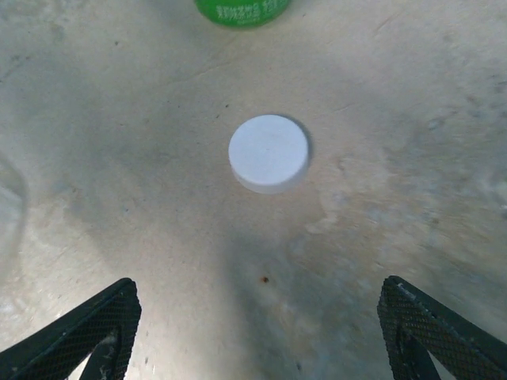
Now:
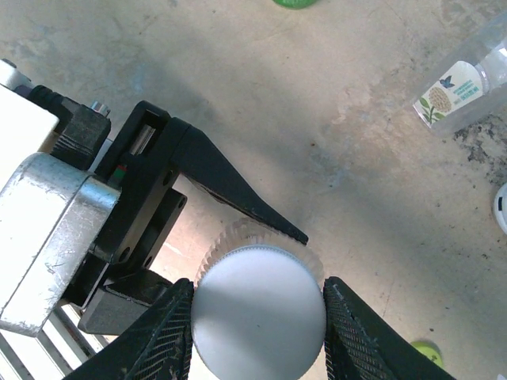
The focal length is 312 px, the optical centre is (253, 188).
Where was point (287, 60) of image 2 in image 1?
[225, 111]
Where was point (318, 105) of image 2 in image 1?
[279, 194]
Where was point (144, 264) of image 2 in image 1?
moved
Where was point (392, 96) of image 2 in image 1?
[436, 171]
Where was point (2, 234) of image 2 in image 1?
out of view
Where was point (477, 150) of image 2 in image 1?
out of view
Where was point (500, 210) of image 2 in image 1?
out of view
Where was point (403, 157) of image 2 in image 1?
[481, 315]
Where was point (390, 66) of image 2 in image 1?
[427, 112]
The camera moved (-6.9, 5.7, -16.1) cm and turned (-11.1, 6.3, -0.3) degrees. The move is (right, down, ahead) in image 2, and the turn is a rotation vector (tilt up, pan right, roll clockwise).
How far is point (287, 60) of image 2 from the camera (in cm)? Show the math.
Match in image 1: (225, 111)
Lens distortion: small
Without the rotation = (225, 111) rotated by (11.1, -6.3, 0.3) degrees = (187, 40)
Disparity in x = 187 - 287 = -100 px
Pixels from centre = 187 - 253 = -66 px
Depth = (focal length * move right - pixels from centre * move ahead) / disparity = (312 * (-6.9) - (-66) * (-16.1)) / (-100) = (-2152.8 - 1062.6) / (-100) = -3215.4 / (-100) = 32.2 cm
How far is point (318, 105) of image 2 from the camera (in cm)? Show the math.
Match in image 1: (279, 194)
Lens distortion: small
Without the rotation = (279, 194) rotated by (11.1, -6.3, 0.3) degrees = (245, 133)
Disparity in x = 245 - 318 = -73 px
Pixels from centre = 245 - 253 = -8 px
Depth = (focal length * move right - pixels from centre * move ahead) / disparity = (312 * (-6.9) - (-8) * (-16.1)) / (-73) = (-2152.8 - 128.8) / (-73) = -2281.6 / (-73) = 31.3 cm
